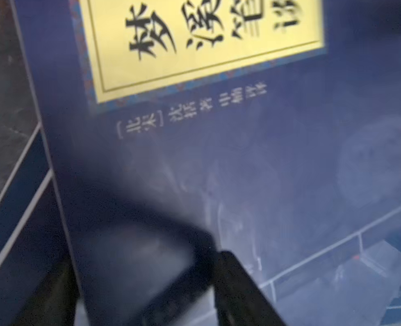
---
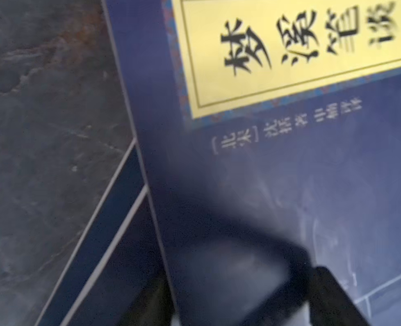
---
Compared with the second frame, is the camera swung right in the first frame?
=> Yes.
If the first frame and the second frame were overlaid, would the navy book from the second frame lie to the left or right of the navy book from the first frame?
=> Right.
